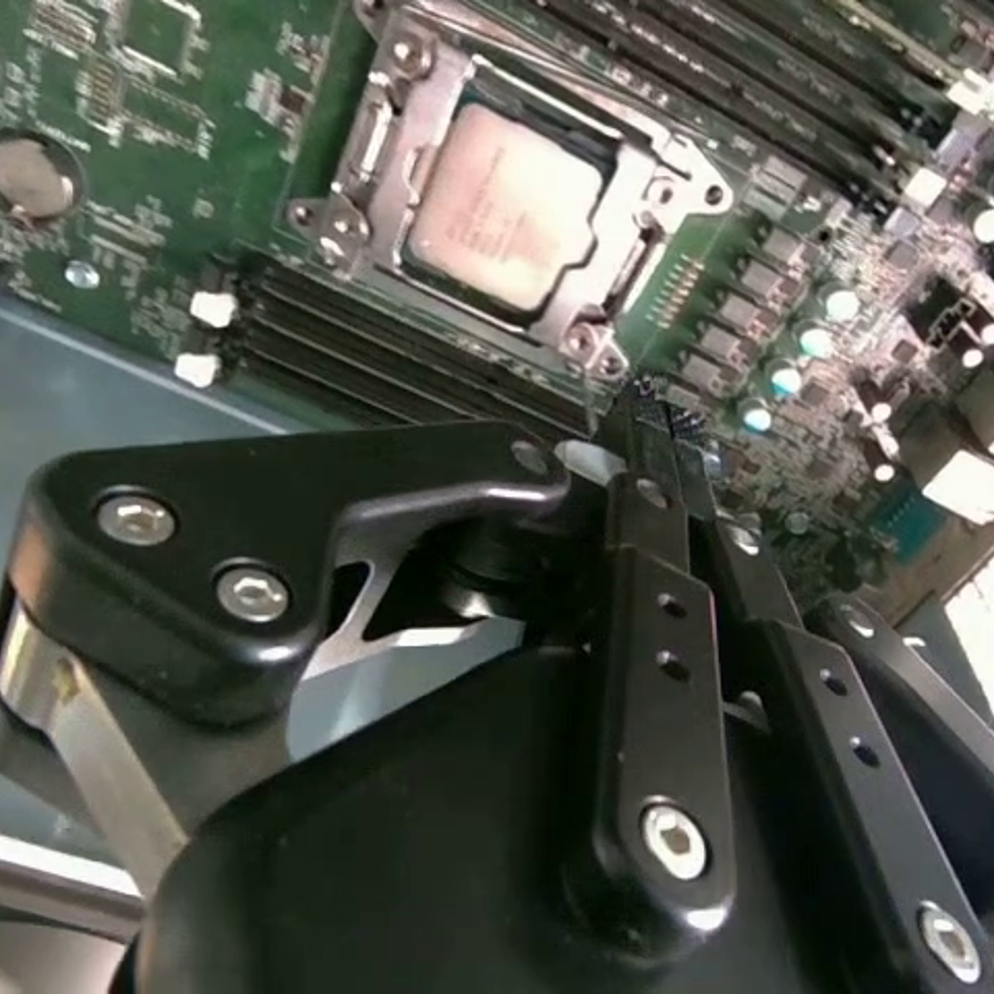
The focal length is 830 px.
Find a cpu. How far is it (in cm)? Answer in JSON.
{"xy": [506, 210], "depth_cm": 21.0}
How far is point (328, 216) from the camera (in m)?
0.215
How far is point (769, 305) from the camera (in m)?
0.230
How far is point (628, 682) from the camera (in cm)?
7.7
